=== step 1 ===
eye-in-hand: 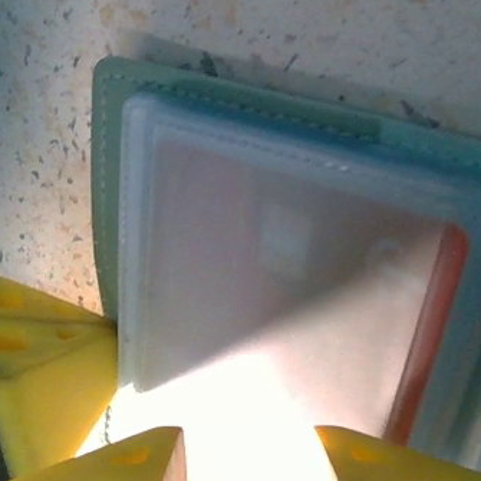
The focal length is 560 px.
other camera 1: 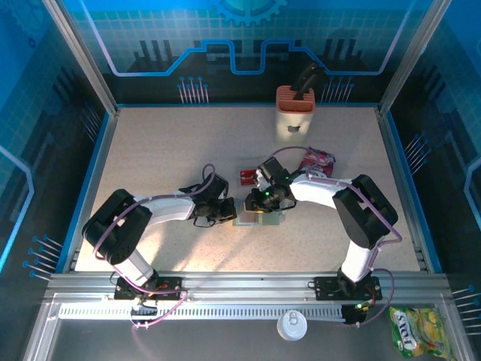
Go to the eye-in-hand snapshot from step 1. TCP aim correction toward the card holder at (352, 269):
right by 16 mm, up by 30 mm
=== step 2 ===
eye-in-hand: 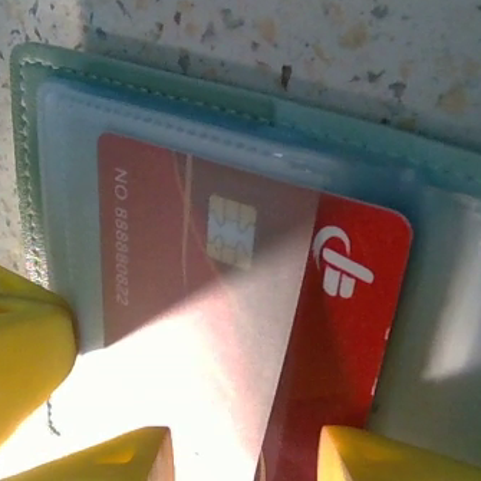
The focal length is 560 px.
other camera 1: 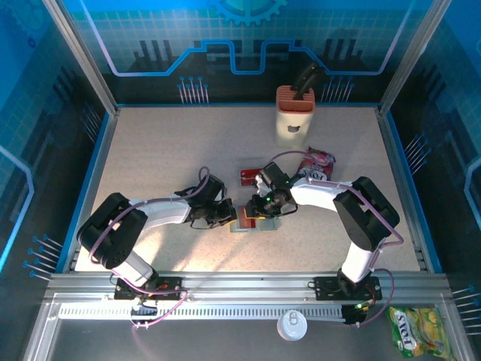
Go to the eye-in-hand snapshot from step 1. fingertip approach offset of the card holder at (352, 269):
9 mm
